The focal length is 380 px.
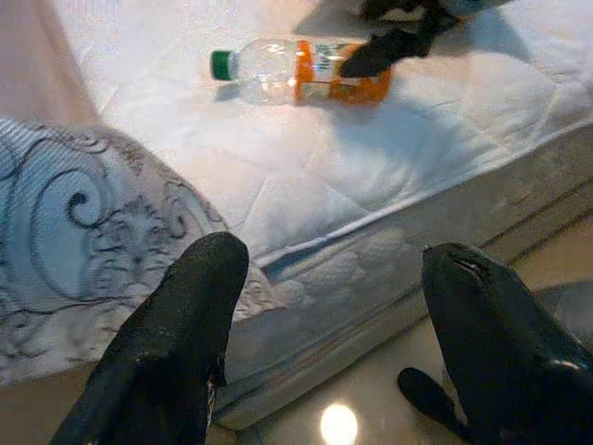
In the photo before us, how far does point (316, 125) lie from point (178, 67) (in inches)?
7.41

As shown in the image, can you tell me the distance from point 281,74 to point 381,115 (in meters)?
0.11

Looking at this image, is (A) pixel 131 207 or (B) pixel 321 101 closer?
(A) pixel 131 207

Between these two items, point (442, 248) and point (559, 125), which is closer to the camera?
point (442, 248)

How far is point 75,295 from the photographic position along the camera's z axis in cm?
17.3

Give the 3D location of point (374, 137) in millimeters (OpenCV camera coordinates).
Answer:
(78, -89, 394)

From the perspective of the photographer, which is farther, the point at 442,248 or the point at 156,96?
the point at 156,96

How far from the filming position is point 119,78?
43.9cm

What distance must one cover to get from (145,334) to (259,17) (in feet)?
1.70

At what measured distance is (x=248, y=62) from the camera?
0.39 meters

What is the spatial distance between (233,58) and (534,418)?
1.304ft

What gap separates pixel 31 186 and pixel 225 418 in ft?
1.65

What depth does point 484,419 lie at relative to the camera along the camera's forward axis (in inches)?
2.78

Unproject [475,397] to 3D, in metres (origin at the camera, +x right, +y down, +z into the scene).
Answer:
(0.034, 0.034, 0.073)

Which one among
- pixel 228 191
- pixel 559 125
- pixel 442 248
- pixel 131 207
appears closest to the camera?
pixel 442 248

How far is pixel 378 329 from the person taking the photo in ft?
2.06

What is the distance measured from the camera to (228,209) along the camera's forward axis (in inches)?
13.40

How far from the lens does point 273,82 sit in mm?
399

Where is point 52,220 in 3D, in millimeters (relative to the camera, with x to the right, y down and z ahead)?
(-103, -1, 157)

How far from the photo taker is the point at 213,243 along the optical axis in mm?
91

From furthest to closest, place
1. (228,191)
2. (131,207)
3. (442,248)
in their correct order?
(228,191) > (131,207) > (442,248)

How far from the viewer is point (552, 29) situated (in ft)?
1.52

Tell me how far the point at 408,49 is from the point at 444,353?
1.007 ft
